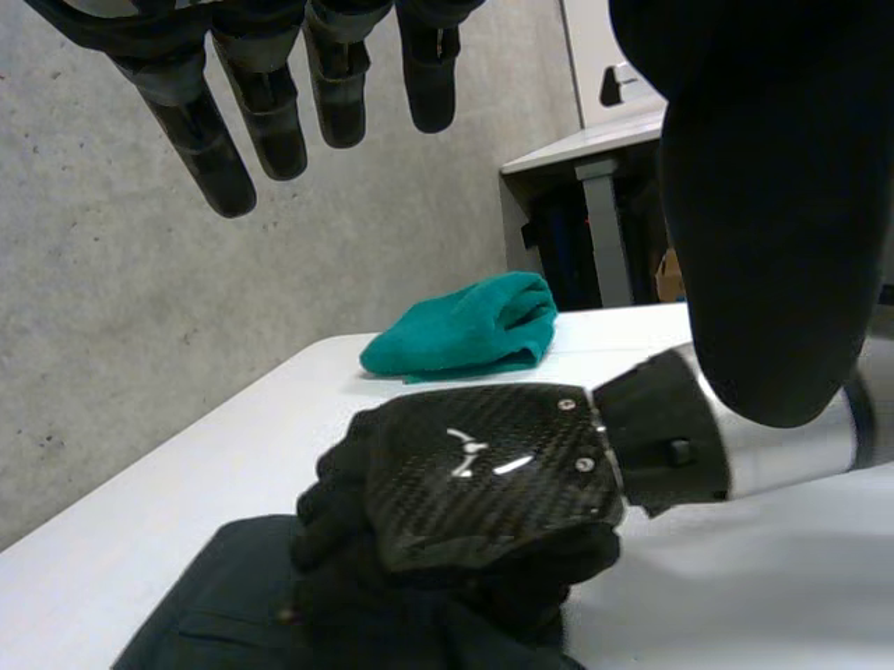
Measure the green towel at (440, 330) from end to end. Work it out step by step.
Real span ≈ 22.2 cm
Edge pixels: (373, 340), (554, 315)
Span in the image = √((554 - 373)² + (340 - 315)²) = 183 px
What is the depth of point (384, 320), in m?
1.14
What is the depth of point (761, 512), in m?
0.33
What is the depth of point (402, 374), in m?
0.68
